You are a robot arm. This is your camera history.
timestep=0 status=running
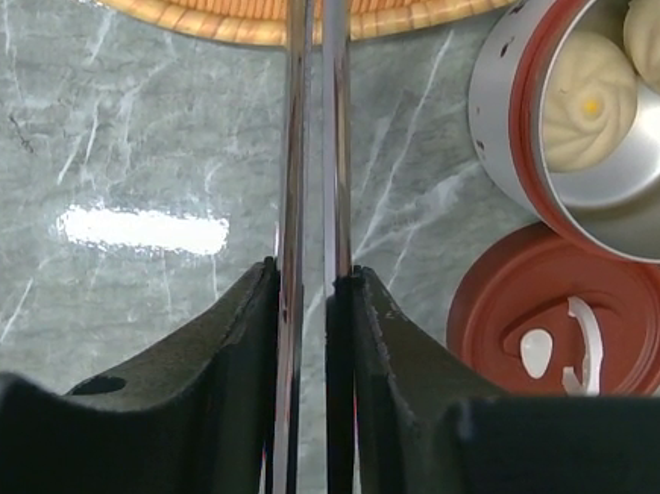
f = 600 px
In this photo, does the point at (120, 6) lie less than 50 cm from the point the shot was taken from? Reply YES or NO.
YES
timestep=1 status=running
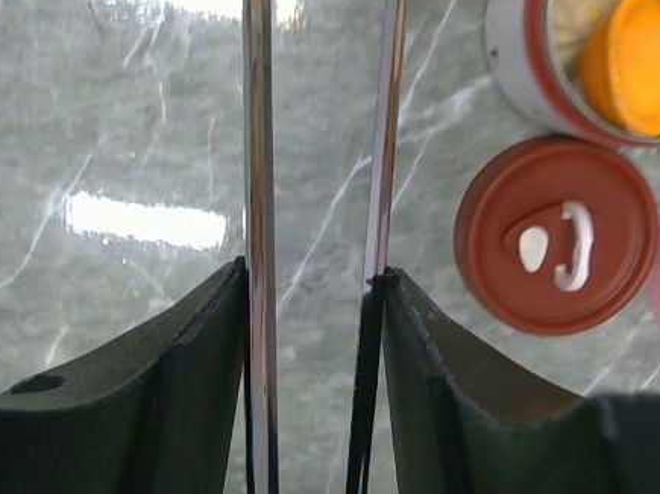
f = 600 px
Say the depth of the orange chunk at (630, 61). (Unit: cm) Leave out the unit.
25.1
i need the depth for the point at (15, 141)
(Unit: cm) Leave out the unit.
30.6
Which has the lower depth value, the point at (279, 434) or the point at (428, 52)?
point at (428, 52)
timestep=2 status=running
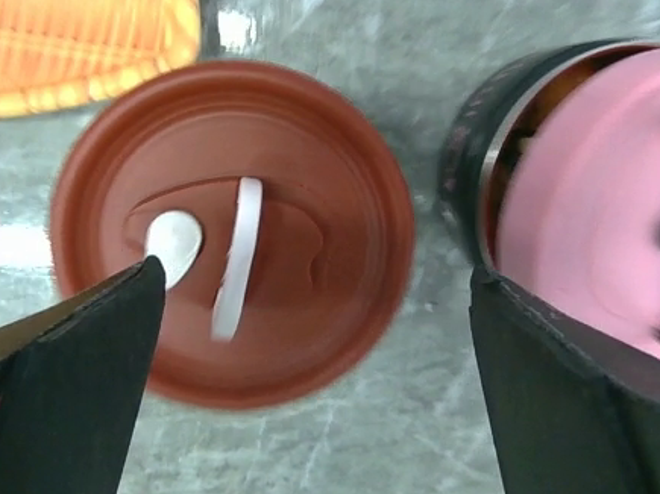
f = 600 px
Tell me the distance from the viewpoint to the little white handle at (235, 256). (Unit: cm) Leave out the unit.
17.1
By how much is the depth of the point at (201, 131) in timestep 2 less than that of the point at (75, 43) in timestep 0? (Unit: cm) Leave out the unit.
7.1
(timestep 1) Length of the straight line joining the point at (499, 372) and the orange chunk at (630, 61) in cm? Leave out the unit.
22.3
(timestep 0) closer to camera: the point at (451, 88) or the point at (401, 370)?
point at (401, 370)
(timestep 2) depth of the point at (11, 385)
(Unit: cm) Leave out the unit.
8.4
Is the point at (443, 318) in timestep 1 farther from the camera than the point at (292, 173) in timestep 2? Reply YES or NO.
NO
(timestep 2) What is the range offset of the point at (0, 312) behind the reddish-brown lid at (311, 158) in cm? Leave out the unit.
9.1
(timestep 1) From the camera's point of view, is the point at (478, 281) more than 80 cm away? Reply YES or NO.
NO
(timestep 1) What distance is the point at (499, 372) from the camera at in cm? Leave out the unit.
8.3
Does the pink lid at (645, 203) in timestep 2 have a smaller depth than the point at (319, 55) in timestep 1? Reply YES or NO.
YES
